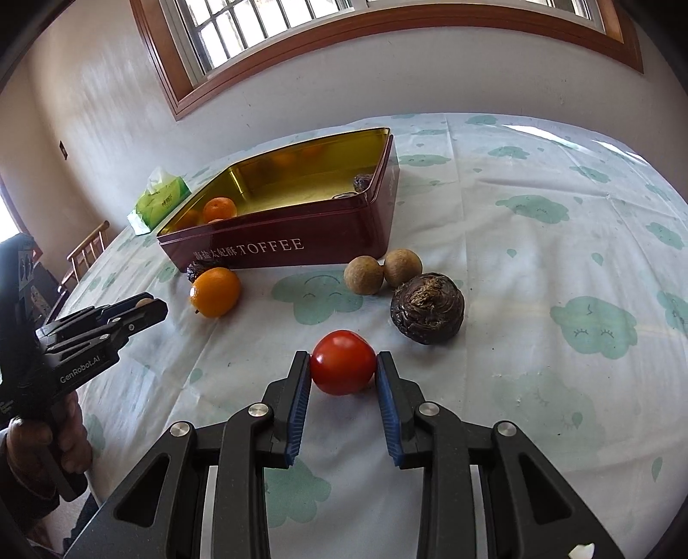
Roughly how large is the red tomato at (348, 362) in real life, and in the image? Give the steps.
Physical size ~ 2.9 cm
Endpoints: (310, 362), (376, 362)
Size in pixels = 376 - 310 = 66 px
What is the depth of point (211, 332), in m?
0.178
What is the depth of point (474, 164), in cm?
24.9
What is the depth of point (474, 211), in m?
0.191
